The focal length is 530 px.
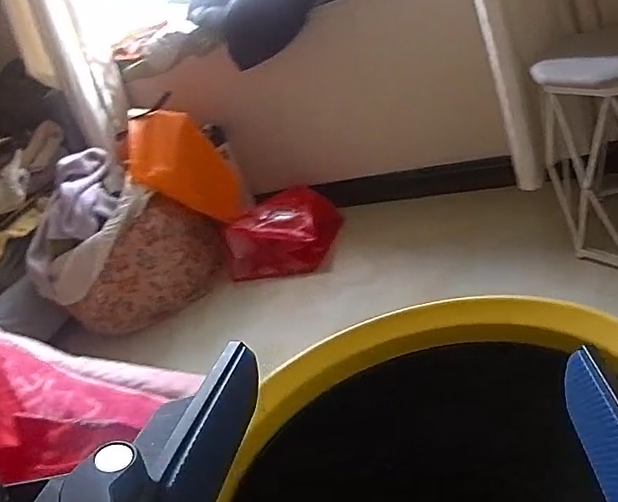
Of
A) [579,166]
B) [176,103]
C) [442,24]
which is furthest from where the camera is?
[176,103]

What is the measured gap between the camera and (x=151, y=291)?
1.542 metres

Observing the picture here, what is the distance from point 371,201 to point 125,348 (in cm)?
91.2

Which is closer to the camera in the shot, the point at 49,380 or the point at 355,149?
the point at 49,380

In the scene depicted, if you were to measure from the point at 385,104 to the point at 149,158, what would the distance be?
2.341 feet

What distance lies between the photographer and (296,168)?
5.653 ft

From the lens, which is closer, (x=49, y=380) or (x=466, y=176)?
(x=49, y=380)

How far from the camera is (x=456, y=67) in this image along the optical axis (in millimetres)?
1279

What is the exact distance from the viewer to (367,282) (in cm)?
134.2

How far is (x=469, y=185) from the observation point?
1476 millimetres

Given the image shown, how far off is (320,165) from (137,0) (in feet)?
3.924

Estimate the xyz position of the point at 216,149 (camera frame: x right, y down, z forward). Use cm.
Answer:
(-30.0, -31.4, 162.8)

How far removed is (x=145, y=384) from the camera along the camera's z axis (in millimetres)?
425

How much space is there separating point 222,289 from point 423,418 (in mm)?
1342

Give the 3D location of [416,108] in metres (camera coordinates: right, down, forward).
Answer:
(0.294, -0.399, 1.412)

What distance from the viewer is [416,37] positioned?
1.275m

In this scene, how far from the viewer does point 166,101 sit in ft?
5.348

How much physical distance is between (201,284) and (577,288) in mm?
1112

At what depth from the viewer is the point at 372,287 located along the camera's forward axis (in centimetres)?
131.8

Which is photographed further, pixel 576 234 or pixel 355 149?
pixel 355 149

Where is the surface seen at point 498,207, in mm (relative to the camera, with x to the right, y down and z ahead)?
(514, -119, 1358)

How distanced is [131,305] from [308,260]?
0.565m

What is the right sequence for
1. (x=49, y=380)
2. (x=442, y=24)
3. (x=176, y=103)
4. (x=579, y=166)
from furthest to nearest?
(x=176, y=103) > (x=442, y=24) > (x=579, y=166) > (x=49, y=380)
